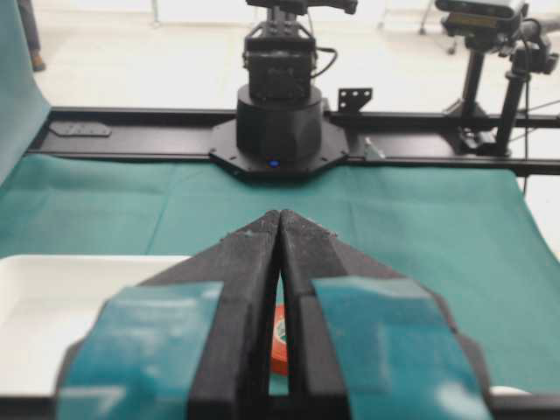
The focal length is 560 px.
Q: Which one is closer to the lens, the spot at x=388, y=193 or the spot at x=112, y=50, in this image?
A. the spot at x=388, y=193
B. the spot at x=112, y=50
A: A
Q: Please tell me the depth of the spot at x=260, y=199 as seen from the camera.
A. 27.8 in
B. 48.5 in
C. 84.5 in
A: A
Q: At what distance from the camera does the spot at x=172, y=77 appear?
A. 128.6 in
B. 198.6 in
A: A
